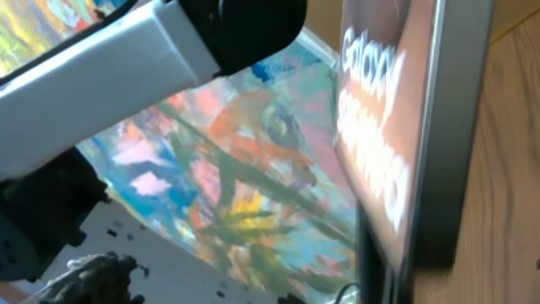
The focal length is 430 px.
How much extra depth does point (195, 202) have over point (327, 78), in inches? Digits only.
17.8
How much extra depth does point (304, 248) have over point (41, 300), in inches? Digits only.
48.7
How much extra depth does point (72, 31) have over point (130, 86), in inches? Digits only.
30.0
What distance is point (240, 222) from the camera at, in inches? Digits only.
52.3
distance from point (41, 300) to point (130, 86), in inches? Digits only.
8.2
